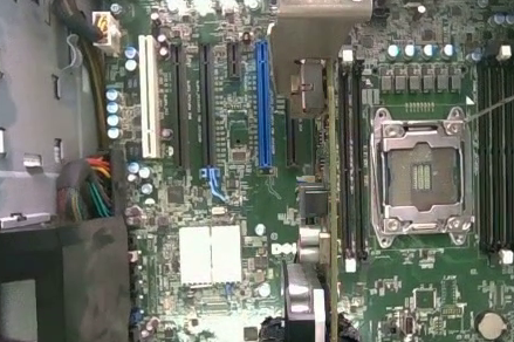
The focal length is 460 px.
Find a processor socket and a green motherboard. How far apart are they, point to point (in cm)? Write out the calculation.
Processor socket: pixel (420, 158), depth ~ 34.1 cm
Green motherboard: pixel (416, 293), depth ~ 34.7 cm
Offset in the image plane ~ 10.1 cm
Depth offset = 34.7 - 34.1 = 0.6 cm
Distance = sqrt(offset in the image plane**2 + depth offset**2) = sqrt(10.1**2 + 0.6**2) = 10.1 cm
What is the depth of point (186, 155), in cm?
33.7
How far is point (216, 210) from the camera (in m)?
0.339
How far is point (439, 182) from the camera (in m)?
0.342
